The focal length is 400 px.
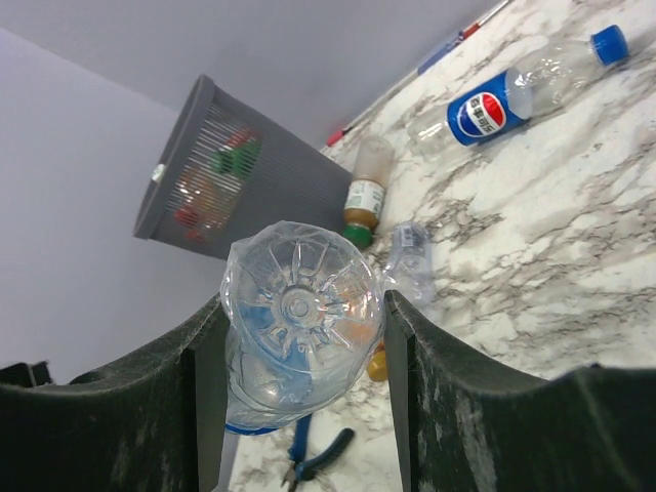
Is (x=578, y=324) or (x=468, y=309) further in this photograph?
(x=468, y=309)

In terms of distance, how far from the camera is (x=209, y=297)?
826 mm

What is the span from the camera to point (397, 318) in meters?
0.116

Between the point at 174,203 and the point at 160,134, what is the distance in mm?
407

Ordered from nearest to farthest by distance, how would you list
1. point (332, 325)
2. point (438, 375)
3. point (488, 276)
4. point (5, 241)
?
point (438, 375) → point (332, 325) → point (488, 276) → point (5, 241)

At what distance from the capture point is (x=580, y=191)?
35.7cm

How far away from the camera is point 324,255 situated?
6.06 inches

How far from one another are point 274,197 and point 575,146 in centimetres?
37.1

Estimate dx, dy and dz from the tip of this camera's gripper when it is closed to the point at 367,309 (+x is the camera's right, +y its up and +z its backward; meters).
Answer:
(0.019, -0.003, -0.002)

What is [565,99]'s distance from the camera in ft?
1.331

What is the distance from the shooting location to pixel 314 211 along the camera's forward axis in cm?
60.9

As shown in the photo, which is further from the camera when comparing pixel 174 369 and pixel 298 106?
pixel 298 106

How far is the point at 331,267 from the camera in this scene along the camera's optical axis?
0.154m

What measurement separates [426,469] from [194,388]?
0.177 feet

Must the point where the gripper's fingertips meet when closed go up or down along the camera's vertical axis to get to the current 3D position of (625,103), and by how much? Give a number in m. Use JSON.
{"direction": "up", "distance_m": 0.149}

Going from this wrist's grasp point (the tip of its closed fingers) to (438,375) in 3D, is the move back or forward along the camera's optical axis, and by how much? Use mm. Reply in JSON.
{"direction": "back", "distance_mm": 75}

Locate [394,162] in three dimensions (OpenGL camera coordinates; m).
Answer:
(0.100, 0.137, -0.636)

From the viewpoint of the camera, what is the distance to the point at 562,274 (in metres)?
0.345

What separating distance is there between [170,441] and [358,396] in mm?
460

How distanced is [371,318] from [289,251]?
0.129 ft

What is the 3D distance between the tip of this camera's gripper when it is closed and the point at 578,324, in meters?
0.269

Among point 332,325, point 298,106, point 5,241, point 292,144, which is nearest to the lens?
point 332,325

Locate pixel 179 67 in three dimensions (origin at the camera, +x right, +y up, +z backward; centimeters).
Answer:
(-29.3, 35.2, -77.0)

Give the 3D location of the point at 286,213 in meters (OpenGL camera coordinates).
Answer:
(-0.066, 0.052, -0.592)

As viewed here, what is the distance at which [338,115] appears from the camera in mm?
828

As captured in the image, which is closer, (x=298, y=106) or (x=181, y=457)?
(x=181, y=457)

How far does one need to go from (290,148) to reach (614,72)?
390 mm
